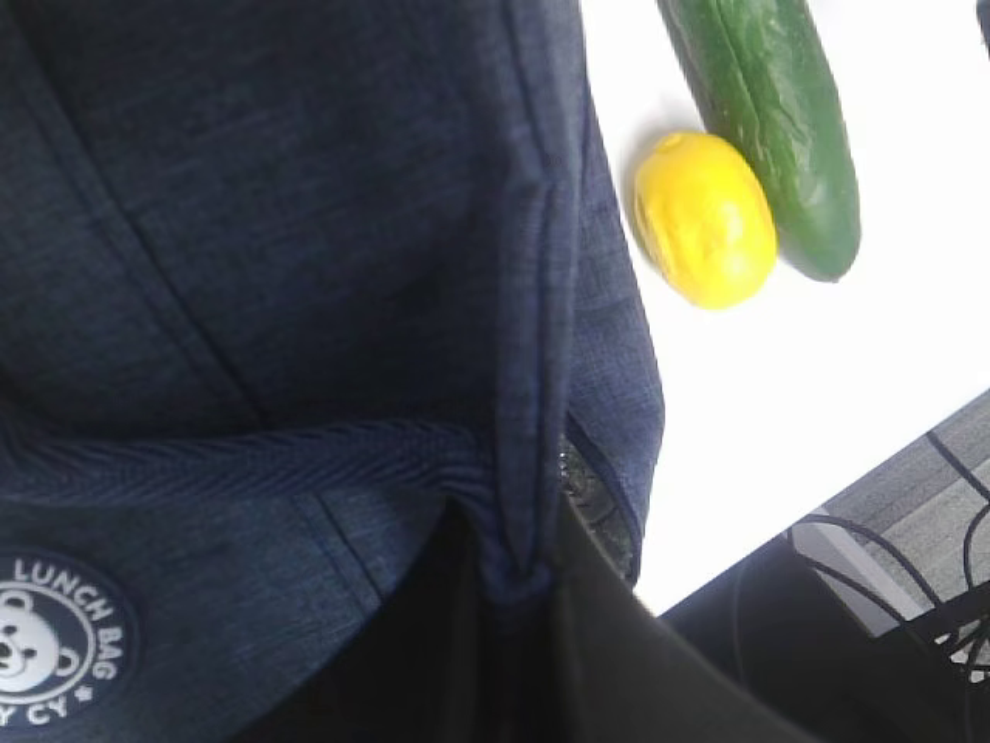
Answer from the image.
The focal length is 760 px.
Viewed upside down, would the lemon look higher in the photo than the cucumber?
Answer: Yes
Which side border of the image, left or right, has more space between it and the cucumber?
Answer: Left
Should someone behind the camera, looking the same way, grab the lemon with their left or right hand if they want to reach across their body?
Answer: Left
If the lemon were pushed sideways toward the image's middle, would it go right or left?
Answer: Left
